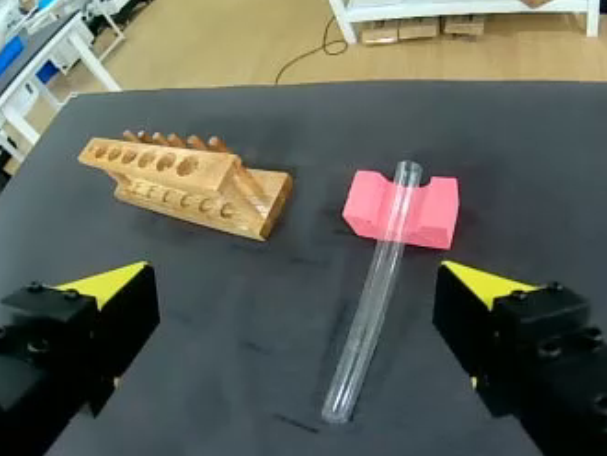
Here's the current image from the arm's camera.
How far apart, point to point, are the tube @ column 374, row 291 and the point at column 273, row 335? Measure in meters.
0.092
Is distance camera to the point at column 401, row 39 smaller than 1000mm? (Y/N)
N
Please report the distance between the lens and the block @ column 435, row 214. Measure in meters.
0.262
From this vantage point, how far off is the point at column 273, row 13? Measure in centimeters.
207.7
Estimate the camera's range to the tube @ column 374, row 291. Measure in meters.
0.274
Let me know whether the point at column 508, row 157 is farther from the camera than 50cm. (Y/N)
N
